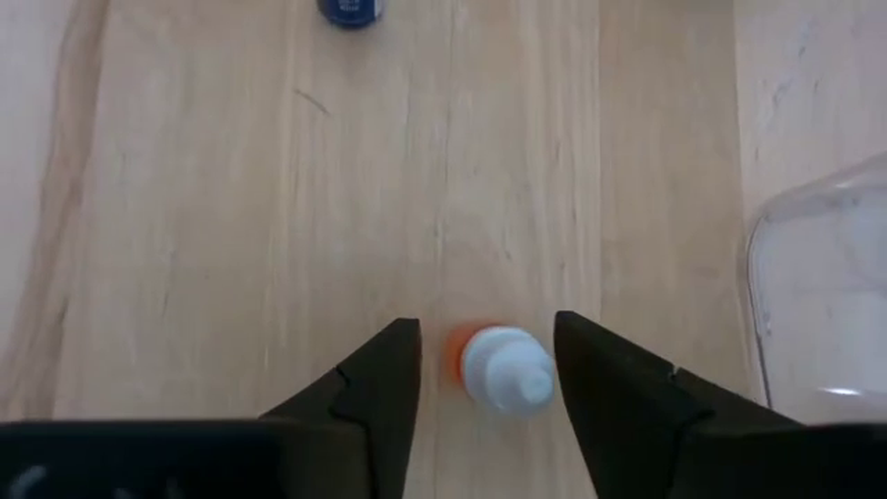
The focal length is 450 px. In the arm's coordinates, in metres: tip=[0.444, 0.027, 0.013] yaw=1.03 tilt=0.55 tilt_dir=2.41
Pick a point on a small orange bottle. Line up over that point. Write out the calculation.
Small orange bottle: pixel (495, 366)
Spot straight below the gripper: (488, 327)
Gap right in the image ≈ -0.003 m
Gap up in the image ≈ -0.008 m
Image right, in the arm's axes = (cos(yaw), sin(yaw)) = (cos(1.03), sin(1.03)) = (0.515, 0.857)
Image up, in the arm's axes = (-sin(yaw), cos(yaw)) = (-0.857, 0.515)
Move = gap right × image right + gap up × image up = -0.003 × (0.515, 0.857) + (-0.008) × (-0.857, 0.515) = (0.005, -0.007) m
Goal = tip + move = (0.444, 0.027) + (0.005, -0.007) = (0.449, 0.020) m
Length of the move = √(0.005² + (-0.007)²) = 0.009 m
Lined up to begin with (within 0.02 m)? 0.009 < 0.02, so yes
